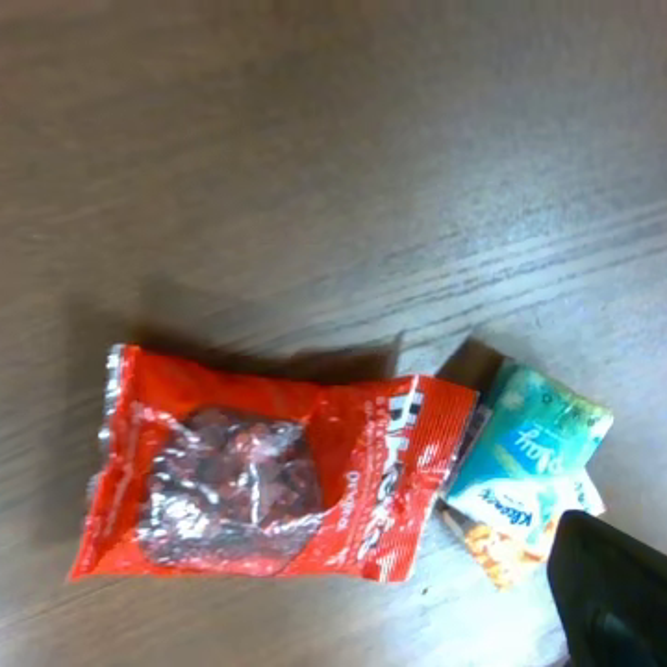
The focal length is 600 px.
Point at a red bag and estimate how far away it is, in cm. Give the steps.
Location: (271, 475)
Edge pixels: (264, 576), (283, 380)
Size in the image = √((283 − 264)² + (576 − 380)²) = 197 px
Real size ≈ 8.6 cm
Distance from the camera = focal length × real size ÷ size in the image = 600 × 8.6 ÷ 197 = 26.2 cm
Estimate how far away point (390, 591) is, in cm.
34.4
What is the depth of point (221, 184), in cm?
22.5
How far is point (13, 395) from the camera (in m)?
0.234
